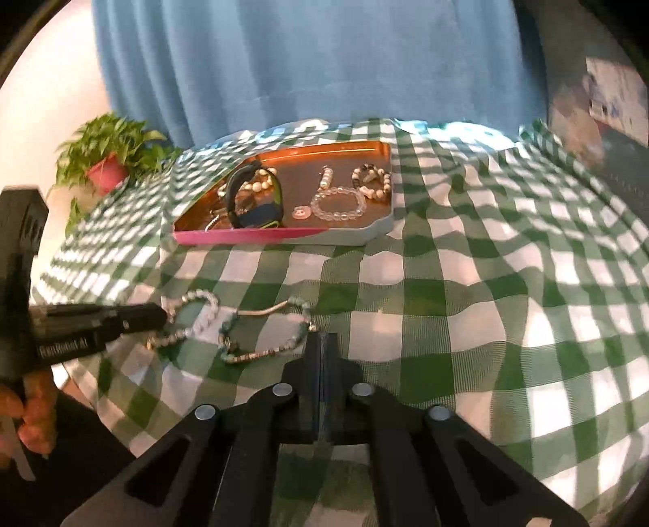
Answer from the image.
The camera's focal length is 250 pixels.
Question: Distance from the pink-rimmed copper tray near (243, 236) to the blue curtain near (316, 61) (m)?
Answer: It comes to 0.460 m.

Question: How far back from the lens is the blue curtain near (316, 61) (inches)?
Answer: Roughly 15.3 in from the viewpoint.

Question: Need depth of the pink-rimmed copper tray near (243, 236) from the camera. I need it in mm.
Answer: Somewhere near 220 mm.

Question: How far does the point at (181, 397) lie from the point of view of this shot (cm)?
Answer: Depth: 12.4 cm.

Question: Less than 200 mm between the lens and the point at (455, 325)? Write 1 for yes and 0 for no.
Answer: 1

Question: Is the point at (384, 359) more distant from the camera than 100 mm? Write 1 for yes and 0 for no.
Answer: 1

